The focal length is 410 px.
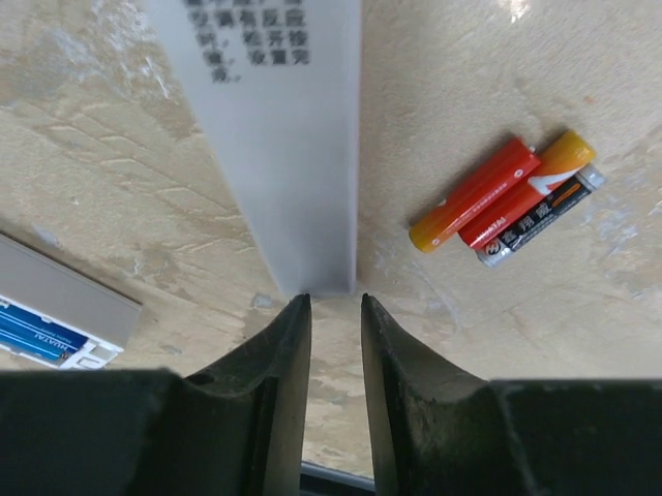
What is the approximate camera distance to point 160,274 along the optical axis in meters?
0.15

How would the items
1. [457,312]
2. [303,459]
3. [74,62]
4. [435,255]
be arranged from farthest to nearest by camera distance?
[303,459], [457,312], [435,255], [74,62]

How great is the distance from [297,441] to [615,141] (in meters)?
0.12

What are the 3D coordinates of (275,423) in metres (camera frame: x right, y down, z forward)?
(-0.010, 0.028, 0.066)

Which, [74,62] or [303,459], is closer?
[74,62]

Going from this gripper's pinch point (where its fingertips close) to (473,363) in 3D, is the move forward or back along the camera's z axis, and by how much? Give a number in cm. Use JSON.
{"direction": "forward", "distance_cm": 4.4}

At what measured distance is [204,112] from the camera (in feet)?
0.34

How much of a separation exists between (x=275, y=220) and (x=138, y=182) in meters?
0.04

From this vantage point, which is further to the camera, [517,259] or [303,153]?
[517,259]

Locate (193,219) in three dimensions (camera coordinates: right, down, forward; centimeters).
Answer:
(-4.7, -1.1, 13.1)

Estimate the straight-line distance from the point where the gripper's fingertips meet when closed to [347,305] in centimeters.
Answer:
1.4

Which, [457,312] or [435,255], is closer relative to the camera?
[435,255]

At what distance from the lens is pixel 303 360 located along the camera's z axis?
0.372 ft

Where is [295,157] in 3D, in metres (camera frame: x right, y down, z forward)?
(-0.012, -0.027, 0.112)

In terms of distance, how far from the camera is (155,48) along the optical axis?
3.79 inches

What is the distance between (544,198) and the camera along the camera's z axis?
0.394 ft

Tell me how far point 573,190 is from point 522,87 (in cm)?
3.4

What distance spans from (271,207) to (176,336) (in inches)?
3.35

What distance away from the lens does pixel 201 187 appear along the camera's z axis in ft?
0.40

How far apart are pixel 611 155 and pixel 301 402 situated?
115 mm

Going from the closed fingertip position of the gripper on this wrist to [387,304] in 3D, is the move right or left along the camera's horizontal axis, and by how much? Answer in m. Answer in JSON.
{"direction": "right", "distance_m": 0.021}

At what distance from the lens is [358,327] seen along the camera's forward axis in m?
0.17

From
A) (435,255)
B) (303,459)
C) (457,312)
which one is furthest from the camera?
(303,459)

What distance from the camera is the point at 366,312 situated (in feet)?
0.41

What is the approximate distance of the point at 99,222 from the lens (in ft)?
0.43

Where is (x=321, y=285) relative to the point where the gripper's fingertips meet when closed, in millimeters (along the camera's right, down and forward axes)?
(-5, -6, 1)

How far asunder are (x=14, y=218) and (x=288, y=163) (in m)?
0.09
